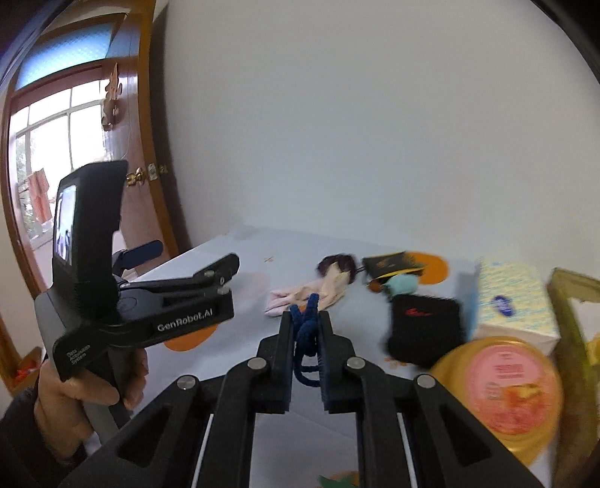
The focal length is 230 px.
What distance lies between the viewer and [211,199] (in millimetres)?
636

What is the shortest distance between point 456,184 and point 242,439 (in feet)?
1.19

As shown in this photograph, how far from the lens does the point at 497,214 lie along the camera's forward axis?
244 millimetres

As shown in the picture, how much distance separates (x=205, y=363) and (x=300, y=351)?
0.14 meters

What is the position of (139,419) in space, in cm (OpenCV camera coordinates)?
(-4.7, 4.6, 4.1)

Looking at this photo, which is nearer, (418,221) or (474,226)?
(474,226)

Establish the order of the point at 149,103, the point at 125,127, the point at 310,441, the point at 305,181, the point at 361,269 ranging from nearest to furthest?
the point at 310,441 < the point at 361,269 < the point at 305,181 < the point at 149,103 < the point at 125,127

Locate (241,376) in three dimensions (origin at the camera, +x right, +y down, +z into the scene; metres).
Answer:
(-0.019, 0.037, 0.064)

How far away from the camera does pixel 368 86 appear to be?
27.3cm

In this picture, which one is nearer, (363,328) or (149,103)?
(363,328)

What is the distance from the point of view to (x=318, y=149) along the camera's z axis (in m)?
0.38

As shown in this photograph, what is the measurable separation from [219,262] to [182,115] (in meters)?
0.70

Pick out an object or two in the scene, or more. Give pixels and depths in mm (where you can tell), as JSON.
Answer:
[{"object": "teal pompom", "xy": [403, 283], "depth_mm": 250}, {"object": "gold-framed container", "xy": [570, 300]}, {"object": "red logo", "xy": [414, 312], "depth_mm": 199}, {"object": "dark blue knitted cord", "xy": [305, 338]}, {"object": "pink cloth", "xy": [281, 298]}, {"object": "tissue pack", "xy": [514, 304]}]

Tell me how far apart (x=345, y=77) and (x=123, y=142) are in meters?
0.85

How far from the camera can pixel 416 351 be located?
0.519 ft

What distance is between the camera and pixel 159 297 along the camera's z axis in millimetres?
110

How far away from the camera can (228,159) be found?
52.5 cm

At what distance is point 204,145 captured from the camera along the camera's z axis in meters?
0.56
